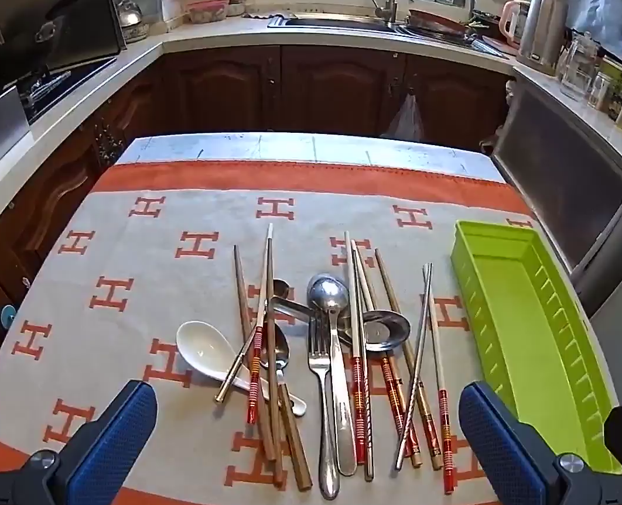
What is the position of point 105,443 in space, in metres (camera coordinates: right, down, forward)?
(-0.052, 0.047, 0.071)

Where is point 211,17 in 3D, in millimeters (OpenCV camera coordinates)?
(-357, -874, 1087)

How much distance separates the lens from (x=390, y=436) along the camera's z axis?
10.05 inches

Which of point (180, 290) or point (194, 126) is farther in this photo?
point (194, 126)

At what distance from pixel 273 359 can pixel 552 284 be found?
1.027ft

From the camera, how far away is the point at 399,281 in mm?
372

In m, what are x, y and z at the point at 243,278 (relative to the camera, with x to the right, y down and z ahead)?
(-0.070, 0.026, 0.367)

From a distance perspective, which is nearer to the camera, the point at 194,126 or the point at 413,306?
the point at 413,306

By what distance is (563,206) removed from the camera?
753mm

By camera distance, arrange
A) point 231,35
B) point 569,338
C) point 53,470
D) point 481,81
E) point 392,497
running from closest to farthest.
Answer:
point 53,470
point 392,497
point 569,338
point 231,35
point 481,81

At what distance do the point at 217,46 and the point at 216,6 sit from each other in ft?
1.20

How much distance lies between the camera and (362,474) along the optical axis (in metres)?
0.23

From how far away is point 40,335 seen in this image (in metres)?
0.30

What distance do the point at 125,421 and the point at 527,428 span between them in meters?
0.11

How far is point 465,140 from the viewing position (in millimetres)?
1123

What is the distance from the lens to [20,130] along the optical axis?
0.43 metres

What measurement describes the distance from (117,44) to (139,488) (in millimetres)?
1057

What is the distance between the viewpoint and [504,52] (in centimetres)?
104.9

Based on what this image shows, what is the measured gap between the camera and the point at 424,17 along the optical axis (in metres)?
1.03

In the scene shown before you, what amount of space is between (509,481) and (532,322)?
33.3 centimetres

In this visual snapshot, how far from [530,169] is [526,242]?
2.197ft

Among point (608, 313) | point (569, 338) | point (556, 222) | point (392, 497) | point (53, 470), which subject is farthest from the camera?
point (556, 222)

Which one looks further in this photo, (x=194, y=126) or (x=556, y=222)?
(x=194, y=126)
